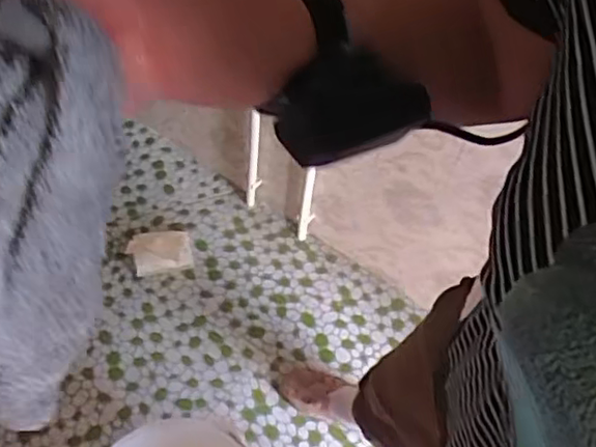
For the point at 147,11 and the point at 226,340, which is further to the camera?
the point at 226,340

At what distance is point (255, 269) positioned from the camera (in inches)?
58.32

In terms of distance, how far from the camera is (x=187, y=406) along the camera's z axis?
1273mm

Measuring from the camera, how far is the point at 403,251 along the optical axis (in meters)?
1.379

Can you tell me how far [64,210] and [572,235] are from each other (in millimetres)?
167

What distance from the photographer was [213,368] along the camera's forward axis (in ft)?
4.370

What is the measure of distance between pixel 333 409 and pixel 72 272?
1.090 metres

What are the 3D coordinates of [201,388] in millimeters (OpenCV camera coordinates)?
(-197, 328, 1300)

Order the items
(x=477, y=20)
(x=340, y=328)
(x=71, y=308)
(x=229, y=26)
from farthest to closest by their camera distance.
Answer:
(x=340, y=328)
(x=477, y=20)
(x=229, y=26)
(x=71, y=308)

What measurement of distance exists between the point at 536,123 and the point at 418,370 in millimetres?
497

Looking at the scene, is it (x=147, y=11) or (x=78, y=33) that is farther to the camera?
(x=147, y=11)

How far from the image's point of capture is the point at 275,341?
1.377 metres

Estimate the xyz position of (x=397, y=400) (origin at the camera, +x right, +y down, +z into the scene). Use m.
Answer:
(0.112, 0.204, 0.776)

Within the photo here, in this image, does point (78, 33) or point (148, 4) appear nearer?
point (78, 33)

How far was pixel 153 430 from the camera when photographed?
3.477 ft

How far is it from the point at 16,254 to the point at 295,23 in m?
0.166

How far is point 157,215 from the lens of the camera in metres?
1.554

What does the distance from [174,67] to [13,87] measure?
2.93 inches

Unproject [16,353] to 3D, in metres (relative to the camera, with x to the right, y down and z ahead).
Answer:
(-0.107, 0.049, 0.238)

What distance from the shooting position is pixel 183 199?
1581mm

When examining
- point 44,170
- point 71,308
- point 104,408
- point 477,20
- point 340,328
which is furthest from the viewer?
point 340,328

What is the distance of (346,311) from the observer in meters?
1.434

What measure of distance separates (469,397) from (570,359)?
21.3 cm
